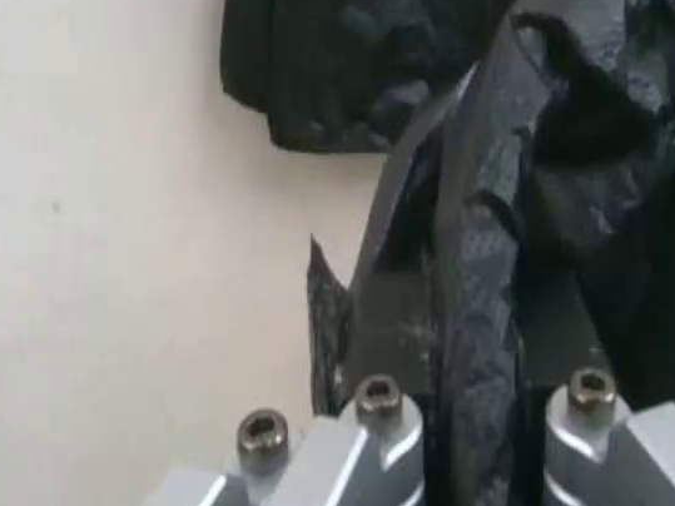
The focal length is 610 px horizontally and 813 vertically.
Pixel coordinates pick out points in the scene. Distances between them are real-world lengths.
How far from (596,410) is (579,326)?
18mm

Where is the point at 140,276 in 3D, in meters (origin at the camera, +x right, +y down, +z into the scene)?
(-0.145, 0.012, 0.478)

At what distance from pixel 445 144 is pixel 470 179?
0.062 feet

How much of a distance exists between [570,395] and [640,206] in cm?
4.8

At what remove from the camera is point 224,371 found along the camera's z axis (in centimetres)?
51.7

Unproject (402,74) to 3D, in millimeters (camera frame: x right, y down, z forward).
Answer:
(47, -94, 422)

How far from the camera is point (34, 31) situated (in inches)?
16.13

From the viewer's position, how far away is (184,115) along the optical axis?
0.441 meters

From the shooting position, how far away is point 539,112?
11.2cm

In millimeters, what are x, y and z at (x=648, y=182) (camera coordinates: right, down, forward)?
(66, -11, 122)

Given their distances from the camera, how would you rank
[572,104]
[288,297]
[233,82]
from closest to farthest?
[572,104] → [233,82] → [288,297]

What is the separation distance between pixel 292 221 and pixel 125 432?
0.191 meters

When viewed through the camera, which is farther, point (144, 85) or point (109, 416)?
point (109, 416)

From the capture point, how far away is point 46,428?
0.509 meters

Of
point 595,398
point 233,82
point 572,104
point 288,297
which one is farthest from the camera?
point 288,297

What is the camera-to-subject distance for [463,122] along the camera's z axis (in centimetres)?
12.3

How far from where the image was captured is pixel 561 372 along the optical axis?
0.326 ft

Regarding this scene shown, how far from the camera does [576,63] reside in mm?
112

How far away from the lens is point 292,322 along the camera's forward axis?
51.0 cm

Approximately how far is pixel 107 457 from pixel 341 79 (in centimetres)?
30.6

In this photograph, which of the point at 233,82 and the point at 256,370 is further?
the point at 256,370

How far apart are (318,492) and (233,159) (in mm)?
388

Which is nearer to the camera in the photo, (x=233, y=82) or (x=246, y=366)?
(x=233, y=82)
